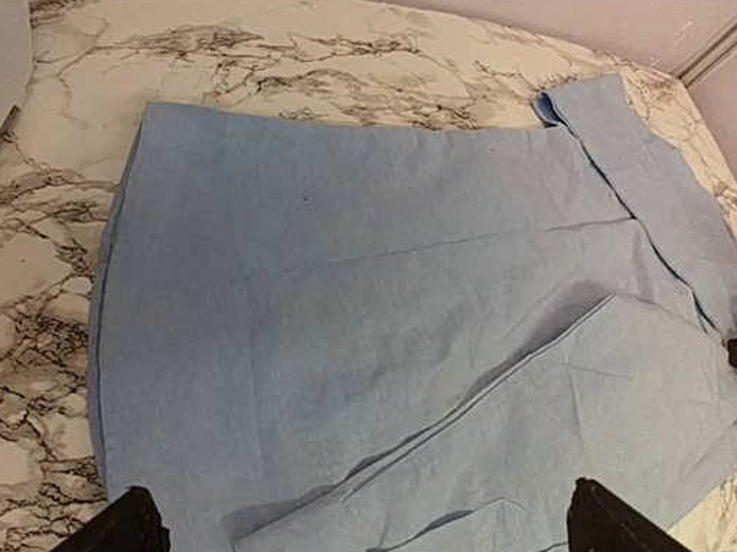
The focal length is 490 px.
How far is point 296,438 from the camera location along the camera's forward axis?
241 millimetres

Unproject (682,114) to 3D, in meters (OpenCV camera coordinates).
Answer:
(0.459, -0.232, 0.581)

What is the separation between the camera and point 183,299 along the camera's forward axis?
0.248 m

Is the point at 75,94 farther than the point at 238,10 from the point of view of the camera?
No

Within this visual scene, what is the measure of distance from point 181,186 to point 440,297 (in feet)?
0.560

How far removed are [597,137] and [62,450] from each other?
508 mm

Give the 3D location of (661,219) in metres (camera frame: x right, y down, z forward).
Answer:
(0.301, -0.056, 0.437)

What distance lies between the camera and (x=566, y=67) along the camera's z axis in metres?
0.489

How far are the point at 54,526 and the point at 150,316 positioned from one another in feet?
0.402

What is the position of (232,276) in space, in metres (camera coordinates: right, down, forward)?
(-0.075, 0.000, 0.262)

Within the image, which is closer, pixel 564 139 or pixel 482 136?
pixel 482 136

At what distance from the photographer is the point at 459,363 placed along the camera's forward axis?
28.7cm

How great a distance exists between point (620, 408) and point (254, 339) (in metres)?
0.264

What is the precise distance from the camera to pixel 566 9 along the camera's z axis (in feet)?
1.567

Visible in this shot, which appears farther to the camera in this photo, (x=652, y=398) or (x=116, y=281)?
(x=652, y=398)

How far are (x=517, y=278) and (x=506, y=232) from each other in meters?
0.036

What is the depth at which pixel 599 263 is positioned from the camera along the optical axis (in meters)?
0.378

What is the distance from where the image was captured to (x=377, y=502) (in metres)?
0.242

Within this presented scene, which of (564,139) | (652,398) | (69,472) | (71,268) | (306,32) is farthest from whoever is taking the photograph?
(564,139)

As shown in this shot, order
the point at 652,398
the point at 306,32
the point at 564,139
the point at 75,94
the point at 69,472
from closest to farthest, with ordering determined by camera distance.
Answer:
the point at 69,472, the point at 75,94, the point at 652,398, the point at 306,32, the point at 564,139

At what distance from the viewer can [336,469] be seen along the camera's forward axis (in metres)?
0.243

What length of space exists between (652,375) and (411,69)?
32.1 centimetres

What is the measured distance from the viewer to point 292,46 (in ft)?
1.145
